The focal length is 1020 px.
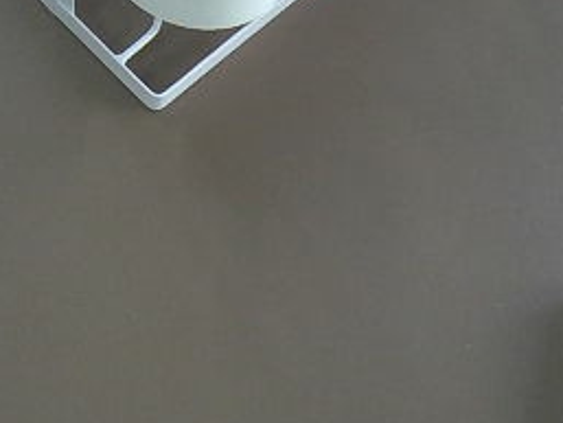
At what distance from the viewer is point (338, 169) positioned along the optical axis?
19.49 inches

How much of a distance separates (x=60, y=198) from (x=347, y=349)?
0.146 m

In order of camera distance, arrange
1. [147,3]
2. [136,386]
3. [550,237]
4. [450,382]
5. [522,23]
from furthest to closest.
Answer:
[522,23] > [550,237] > [450,382] > [136,386] > [147,3]

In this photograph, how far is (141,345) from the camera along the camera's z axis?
0.447 meters

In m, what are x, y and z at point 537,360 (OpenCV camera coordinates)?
(0.123, 0.072, 0.482)

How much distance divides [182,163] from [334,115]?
80 millimetres

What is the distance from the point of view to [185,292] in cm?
45.9

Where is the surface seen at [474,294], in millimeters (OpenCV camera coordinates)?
(93, 40, 487)

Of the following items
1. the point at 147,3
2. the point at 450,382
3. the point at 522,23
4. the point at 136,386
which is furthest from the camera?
the point at 522,23

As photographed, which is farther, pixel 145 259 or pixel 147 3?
pixel 145 259

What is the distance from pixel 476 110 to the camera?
52.2cm

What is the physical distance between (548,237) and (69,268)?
0.234 meters

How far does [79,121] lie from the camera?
0.477m

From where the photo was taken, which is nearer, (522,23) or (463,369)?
(463,369)

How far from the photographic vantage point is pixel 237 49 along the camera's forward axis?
1.662ft

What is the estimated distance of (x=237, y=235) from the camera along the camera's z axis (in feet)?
1.553

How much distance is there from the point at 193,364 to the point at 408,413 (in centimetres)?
10.1

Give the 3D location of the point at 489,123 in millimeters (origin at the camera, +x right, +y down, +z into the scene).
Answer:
(106, -45, 521)

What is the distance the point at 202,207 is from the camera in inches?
18.68

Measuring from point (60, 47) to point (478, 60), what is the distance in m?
0.210

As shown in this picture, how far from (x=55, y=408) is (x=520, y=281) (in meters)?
0.227

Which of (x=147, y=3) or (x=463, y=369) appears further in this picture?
(x=463, y=369)

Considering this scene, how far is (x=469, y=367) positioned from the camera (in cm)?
47.4
